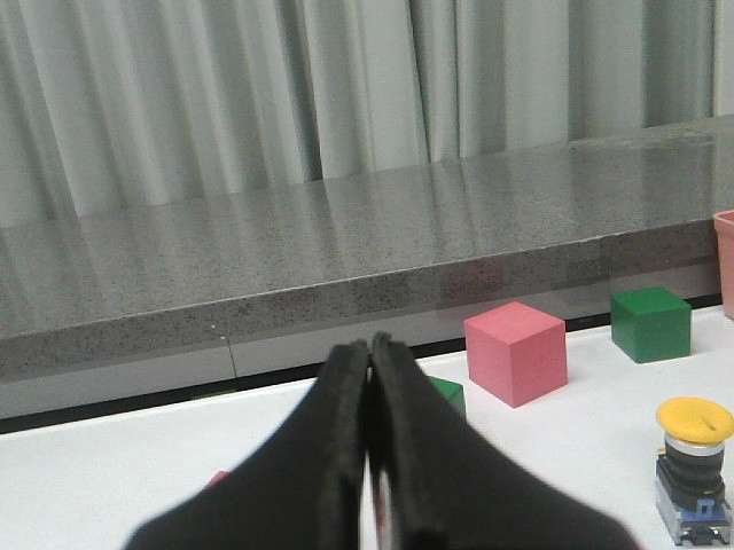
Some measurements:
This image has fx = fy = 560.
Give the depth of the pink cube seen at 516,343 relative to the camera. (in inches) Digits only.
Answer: 17.9
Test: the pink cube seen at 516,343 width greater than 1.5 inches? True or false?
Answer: True
